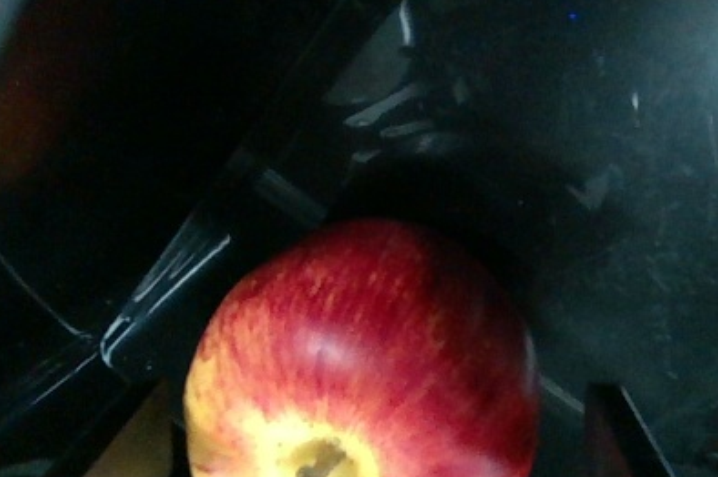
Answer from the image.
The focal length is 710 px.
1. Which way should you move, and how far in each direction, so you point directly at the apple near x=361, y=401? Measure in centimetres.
Correction is 0.0 cm to the left and 2.3 cm up.
